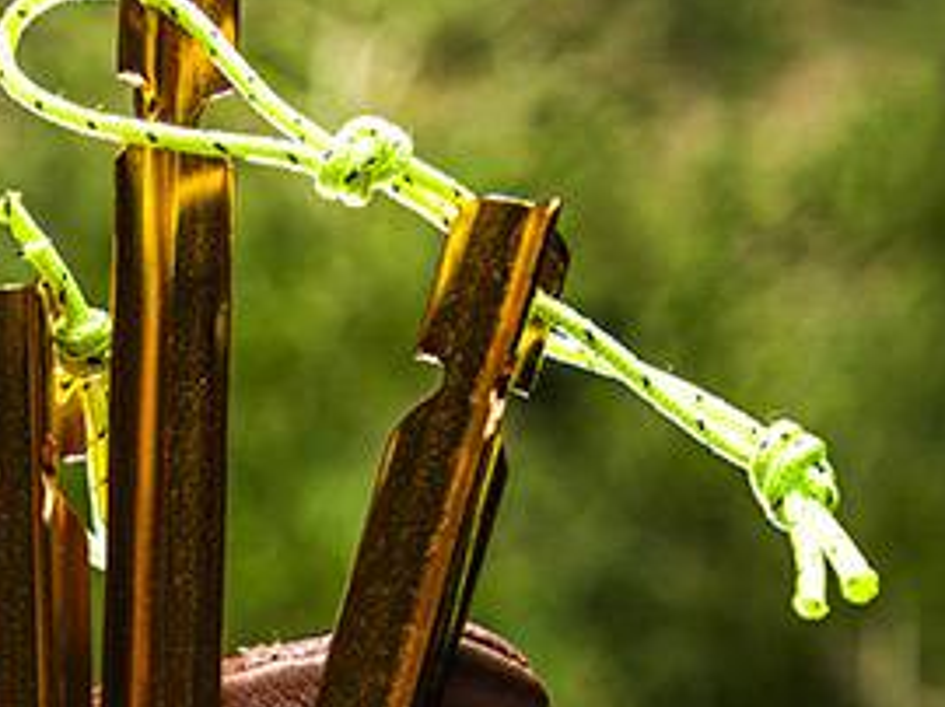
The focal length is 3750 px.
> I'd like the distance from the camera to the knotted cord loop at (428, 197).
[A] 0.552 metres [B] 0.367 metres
[B]
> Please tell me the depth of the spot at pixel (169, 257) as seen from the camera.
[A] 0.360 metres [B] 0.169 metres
[A]
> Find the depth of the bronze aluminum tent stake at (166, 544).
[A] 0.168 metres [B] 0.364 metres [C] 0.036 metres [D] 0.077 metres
[B]
